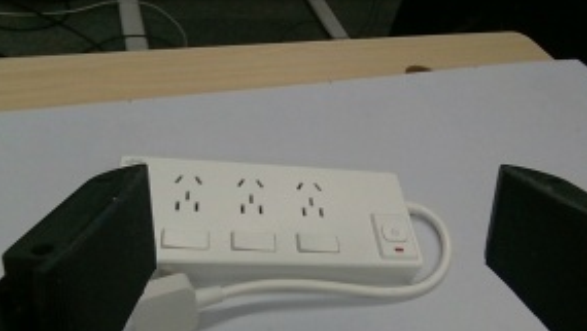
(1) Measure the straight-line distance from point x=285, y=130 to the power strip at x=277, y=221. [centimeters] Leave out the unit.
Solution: 12.1
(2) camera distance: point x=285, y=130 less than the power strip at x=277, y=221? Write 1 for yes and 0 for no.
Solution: 0
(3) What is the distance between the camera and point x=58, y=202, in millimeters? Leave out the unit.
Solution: 311
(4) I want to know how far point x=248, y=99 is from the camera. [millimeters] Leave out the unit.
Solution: 425
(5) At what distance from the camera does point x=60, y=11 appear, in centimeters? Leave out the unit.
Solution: 164.7
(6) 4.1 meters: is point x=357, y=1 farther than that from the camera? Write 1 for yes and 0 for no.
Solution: 0
